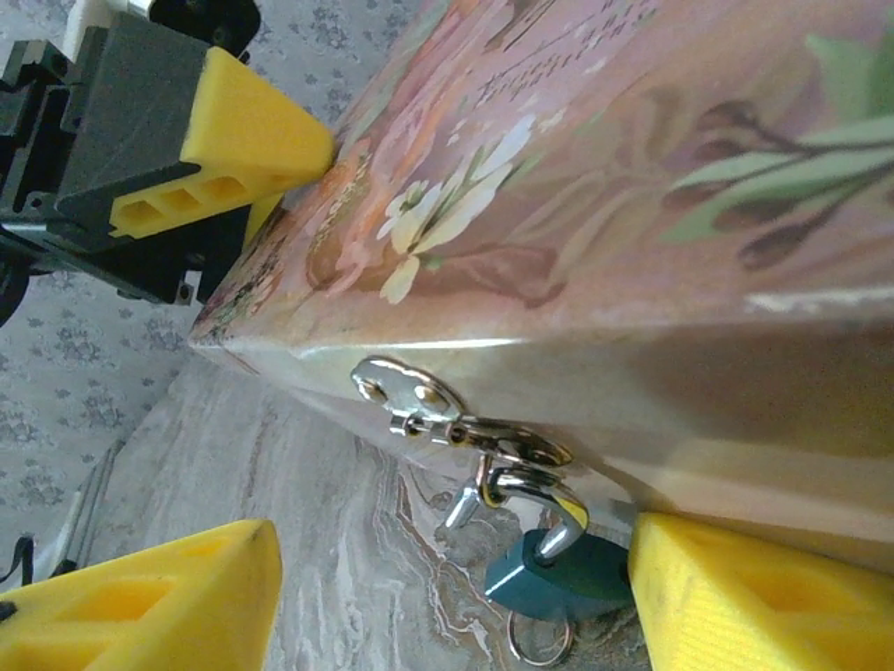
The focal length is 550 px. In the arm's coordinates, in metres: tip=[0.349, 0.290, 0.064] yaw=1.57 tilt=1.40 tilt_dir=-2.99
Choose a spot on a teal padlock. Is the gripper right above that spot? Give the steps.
Teal padlock: at (559, 571)
Spot straight below the gripper: (534, 590)
Error right in the image ≈ 0.006 m
Error up in the image ≈ 0.002 m
Image right, in the arm's axes = (cos(yaw), sin(yaw)) = (cos(1.57), sin(1.57)) = (0.001, 1.000)
Image up, in the arm's axes = (-sin(yaw), cos(yaw)) = (-1.000, 0.001)
Move = error right × image right + error up × image up = 0.006 × (0.001, 1.000) + 0.002 × (-1.000, 0.001) = (-0.002, 0.006) m
New position = tip + move = (0.349, 0.290) + (-0.002, 0.006) = (0.347, 0.296) m
Distance to move = √((-0.002)² + 0.006²) = 0.006 m
Lined up (within 0.02 m)? 0.006 < 0.02, so yes
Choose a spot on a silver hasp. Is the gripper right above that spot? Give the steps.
Silver hasp: at (419, 399)
Spot straight below the gripper: (534, 590)
Error right in the image ≈ 0.020 m (measured parallel to the ground, though from here the point appears left of the landing spot)
Error up in the image ≈ 0.001 m
Image right, in the arm's axes = (cos(yaw), sin(yaw)) = (cos(1.57), sin(1.57)) = (0.001, 1.000)
Image up, in the arm's axes = (-sin(yaw), cos(yaw)) = (-1.000, 0.001)
Move = error right × image right + error up × image up = 0.020 × (0.001, 1.000) + 0.001 × (-1.000, 0.001) = (-0.001, 0.020) m
New position = tip + move = (0.349, 0.290) + (-0.001, 0.020) = (0.348, 0.310) m
Distance to move = √((-0.001)² + 0.020²) = 0.02002 m
Lined up (within 0.02 m)? 0.02002 ≥ 0.02, so no
